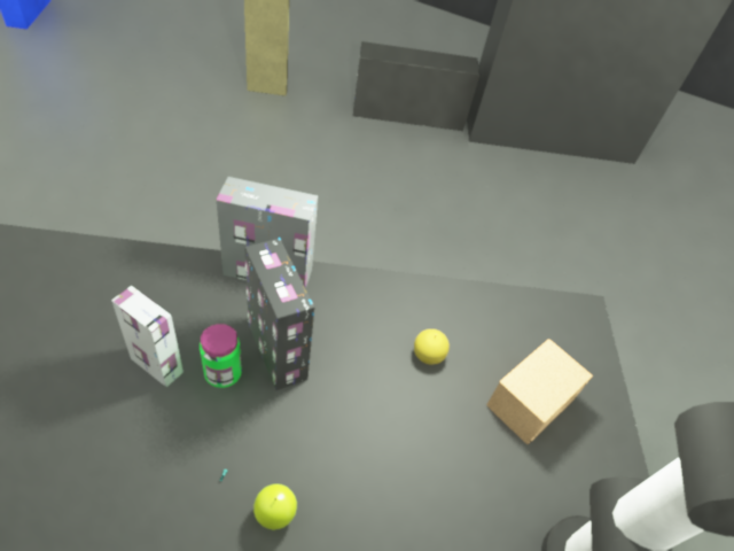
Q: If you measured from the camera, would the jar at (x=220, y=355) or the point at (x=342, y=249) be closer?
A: the jar at (x=220, y=355)
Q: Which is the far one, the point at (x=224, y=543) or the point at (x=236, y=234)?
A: the point at (x=236, y=234)
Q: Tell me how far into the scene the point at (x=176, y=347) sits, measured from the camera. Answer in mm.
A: 1012 mm
